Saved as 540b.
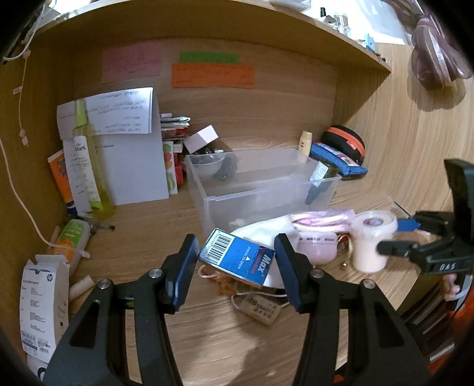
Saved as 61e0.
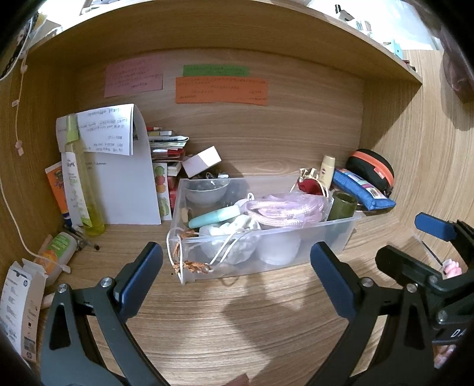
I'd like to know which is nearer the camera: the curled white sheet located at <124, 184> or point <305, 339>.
Point <305, 339>

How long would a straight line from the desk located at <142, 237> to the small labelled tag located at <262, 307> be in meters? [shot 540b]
About 0.202 metres

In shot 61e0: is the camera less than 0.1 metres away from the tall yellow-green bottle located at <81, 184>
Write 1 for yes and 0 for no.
0

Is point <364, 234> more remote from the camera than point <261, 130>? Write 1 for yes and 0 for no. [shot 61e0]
0

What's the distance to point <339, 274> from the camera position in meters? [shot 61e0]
About 0.072 metres

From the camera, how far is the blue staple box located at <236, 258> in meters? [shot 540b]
About 0.113 metres

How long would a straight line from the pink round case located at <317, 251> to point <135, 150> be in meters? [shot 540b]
About 0.319 metres

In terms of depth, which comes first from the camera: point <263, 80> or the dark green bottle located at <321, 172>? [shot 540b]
The dark green bottle located at <321, 172>

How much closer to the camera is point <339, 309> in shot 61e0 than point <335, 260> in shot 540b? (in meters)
0.163 metres

